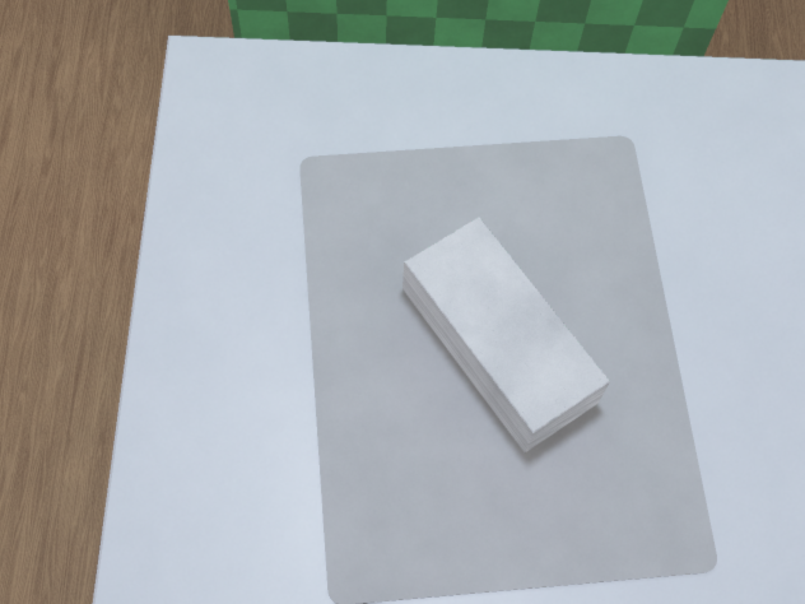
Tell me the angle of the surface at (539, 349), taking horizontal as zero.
0°

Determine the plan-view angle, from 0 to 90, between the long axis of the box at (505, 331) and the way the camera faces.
38°

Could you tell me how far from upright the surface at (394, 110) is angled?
90°

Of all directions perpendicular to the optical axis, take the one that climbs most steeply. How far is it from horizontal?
24°

